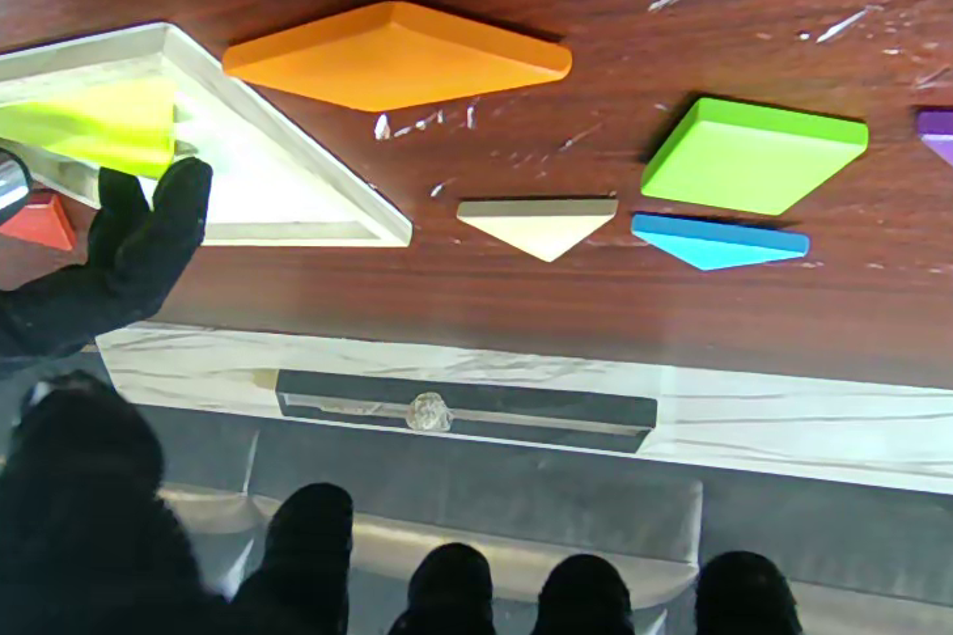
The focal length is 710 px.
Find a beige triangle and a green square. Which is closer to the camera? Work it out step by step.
Beige triangle: pixel (572, 214), depth ≈ 27.7 cm
Green square: pixel (746, 155), depth ≈ 20.8 cm
Compare the depths: 20.8 < 27.7
Closer to the camera: green square
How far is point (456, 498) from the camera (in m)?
0.658
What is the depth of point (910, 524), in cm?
52.3
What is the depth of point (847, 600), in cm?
52.9
